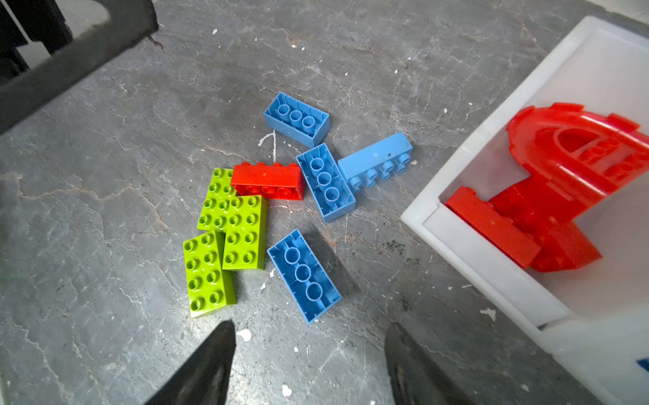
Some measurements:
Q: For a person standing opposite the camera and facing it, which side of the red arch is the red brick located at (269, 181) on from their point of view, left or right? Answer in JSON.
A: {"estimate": "right"}
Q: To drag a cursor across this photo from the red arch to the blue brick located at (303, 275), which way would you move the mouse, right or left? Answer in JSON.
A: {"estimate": "left"}
